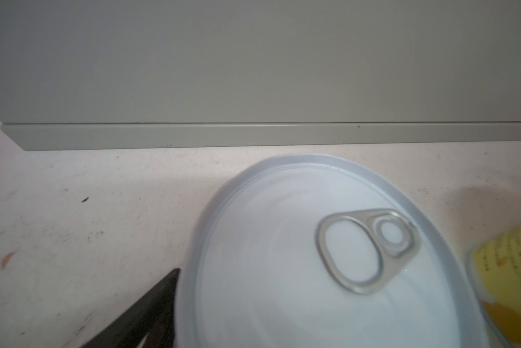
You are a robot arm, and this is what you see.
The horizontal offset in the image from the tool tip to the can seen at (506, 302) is 10.4cm to the right.
